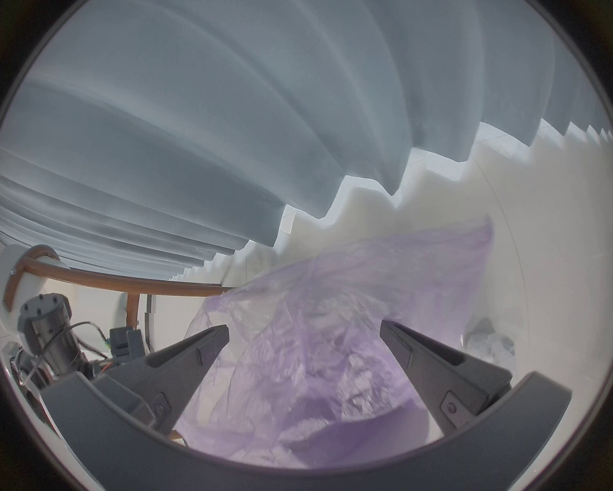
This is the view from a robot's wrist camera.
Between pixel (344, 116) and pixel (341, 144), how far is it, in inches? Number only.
3.1

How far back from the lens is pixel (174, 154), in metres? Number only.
0.242

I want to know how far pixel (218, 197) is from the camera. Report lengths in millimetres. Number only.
343

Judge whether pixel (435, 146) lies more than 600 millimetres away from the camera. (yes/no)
No.

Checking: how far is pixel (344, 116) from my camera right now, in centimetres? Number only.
19.7

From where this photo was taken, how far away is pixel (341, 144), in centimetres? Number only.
27.4

